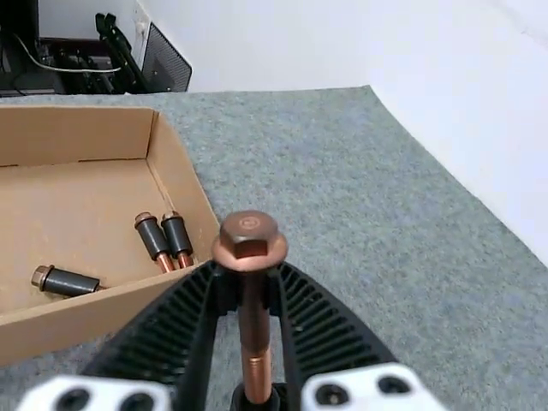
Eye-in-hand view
Find the depth of the copper-coloured bolt at (x=253, y=318).
Options: 12.7 cm | 23.3 cm
12.7 cm
Find which of pixel (x=76, y=256) and pixel (x=102, y=301) lies farther from the camera.
Options: pixel (x=76, y=256) | pixel (x=102, y=301)
pixel (x=76, y=256)
what is the distance from camera to pixel (x=310, y=273) minus the distance to pixel (x=374, y=383)
Options: 33.0 cm | 16.1 cm
33.0 cm
Of pixel (x=426, y=99) and pixel (x=21, y=384), which lies nearer to the camera?
Options: pixel (x=21, y=384) | pixel (x=426, y=99)
pixel (x=21, y=384)
